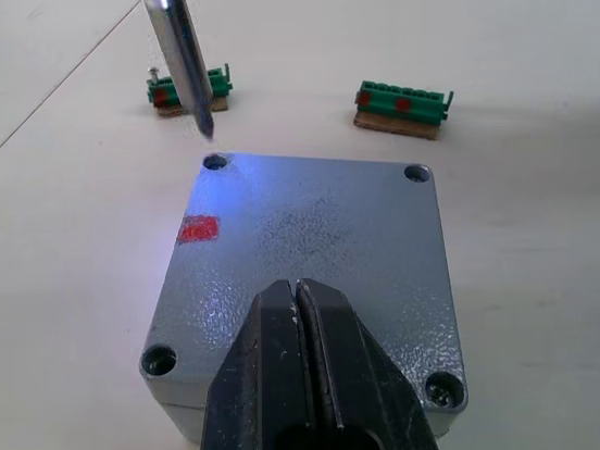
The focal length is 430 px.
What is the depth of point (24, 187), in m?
0.21
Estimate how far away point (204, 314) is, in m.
0.10
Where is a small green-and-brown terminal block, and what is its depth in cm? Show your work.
Position in the image: (394, 109)
Opposite edges: (356, 105), (447, 116)
Apparent size = sqrt((447 - 356)^2 + (116 - 105)^2) = 92 px
Actual size ≈ 4.6 cm
Distance = focal length * actual size / apparent size = 430 * 4.6 / 92 = 21.5 cm
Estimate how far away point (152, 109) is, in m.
0.24
